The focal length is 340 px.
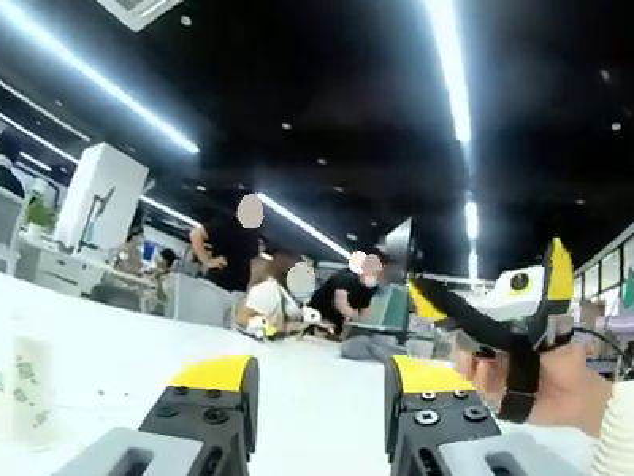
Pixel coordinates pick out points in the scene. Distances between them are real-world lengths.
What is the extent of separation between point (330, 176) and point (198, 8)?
2638 mm

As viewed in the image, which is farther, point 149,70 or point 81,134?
point 81,134

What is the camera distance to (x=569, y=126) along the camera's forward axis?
2.213 m

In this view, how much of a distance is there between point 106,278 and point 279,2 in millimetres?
3026

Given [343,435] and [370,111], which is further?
[370,111]

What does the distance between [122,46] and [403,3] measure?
2531 millimetres

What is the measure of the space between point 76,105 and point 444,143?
4843 millimetres

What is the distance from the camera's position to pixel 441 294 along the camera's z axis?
24.1 cm

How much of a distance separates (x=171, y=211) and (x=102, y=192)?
1579 millimetres

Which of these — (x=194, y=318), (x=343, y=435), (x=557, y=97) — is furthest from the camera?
(x=557, y=97)

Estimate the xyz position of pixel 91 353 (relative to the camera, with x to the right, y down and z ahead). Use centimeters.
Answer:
(-33.2, 17.7, 39.4)

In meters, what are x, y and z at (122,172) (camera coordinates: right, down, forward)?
(-3.370, -1.062, 5.036)

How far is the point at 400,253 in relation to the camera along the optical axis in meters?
2.010

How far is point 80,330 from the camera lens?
47.5 cm

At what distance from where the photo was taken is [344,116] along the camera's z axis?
297.3cm

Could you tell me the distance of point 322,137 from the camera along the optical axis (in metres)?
3.372

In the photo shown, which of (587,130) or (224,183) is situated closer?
(587,130)

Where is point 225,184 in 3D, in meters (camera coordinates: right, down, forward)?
(-1.455, -0.826, 5.165)

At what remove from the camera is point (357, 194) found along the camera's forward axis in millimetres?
4483

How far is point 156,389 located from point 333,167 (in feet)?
12.249

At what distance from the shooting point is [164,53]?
248.0 cm

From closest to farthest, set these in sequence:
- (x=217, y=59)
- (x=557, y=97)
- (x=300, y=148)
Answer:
(x=557, y=97) < (x=217, y=59) < (x=300, y=148)

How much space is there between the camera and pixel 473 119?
2577 millimetres
